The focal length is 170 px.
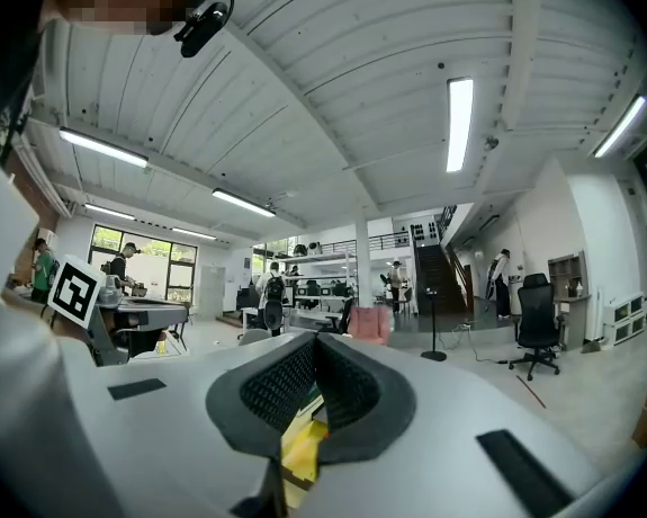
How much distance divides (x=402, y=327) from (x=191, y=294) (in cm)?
667.0

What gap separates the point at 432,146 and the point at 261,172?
7.861 ft

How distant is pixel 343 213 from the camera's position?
381.3 centimetres

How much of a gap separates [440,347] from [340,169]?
3.41 meters

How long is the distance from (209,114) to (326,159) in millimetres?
1505

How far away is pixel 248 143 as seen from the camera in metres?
1.73

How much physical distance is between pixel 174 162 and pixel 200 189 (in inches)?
32.39

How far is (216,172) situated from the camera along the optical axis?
2194 mm

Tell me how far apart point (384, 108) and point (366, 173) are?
1.12m

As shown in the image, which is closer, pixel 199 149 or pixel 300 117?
pixel 300 117

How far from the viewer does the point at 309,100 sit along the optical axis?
49.09 inches

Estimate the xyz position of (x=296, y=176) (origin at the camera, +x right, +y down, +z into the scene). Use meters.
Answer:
(-0.412, -1.276, 2.459)

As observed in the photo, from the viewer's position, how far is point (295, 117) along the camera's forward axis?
4.691 feet

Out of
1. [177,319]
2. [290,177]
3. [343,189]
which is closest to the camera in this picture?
[177,319]

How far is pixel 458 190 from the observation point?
256.9cm

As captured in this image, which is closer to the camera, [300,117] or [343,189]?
[300,117]

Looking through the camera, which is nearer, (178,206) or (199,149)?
(199,149)

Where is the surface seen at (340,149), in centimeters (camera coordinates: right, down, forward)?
(20.4, -126.5, 176.7)

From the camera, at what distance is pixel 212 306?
5362 mm

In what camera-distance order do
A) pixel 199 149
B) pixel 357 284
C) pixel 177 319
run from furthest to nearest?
pixel 357 284, pixel 199 149, pixel 177 319

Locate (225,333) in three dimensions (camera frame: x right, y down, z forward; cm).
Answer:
(-249.6, 195.3, 387.0)

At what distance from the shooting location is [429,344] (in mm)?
2668

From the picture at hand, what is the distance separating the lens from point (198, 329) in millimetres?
3977
